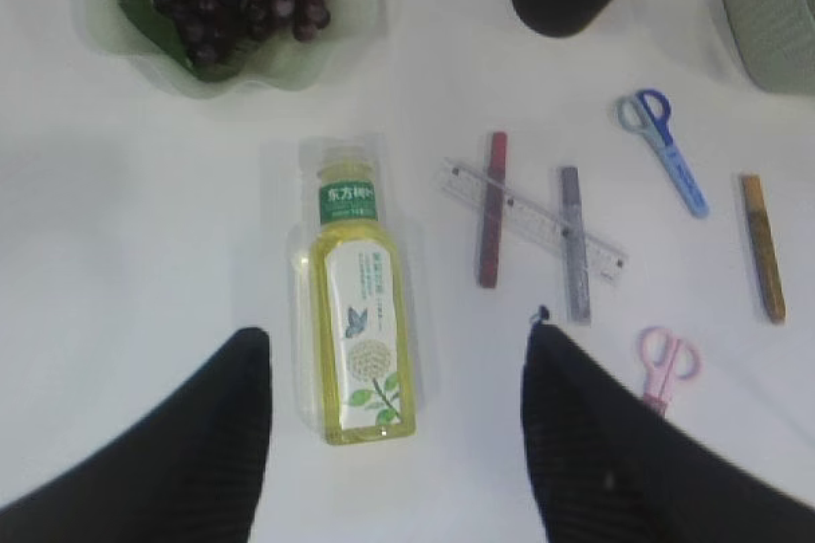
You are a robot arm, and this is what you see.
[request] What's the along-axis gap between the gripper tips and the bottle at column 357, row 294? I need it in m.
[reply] About 0.274 metres, forward only.
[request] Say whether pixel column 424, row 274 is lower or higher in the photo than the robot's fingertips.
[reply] In the photo, pixel column 424, row 274 appears higher than the robot's fingertips.
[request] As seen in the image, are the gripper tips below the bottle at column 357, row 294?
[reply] Yes.
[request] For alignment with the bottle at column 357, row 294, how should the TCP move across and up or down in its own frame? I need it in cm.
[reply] It's 2.3 centimetres left and 13.8 centimetres down.
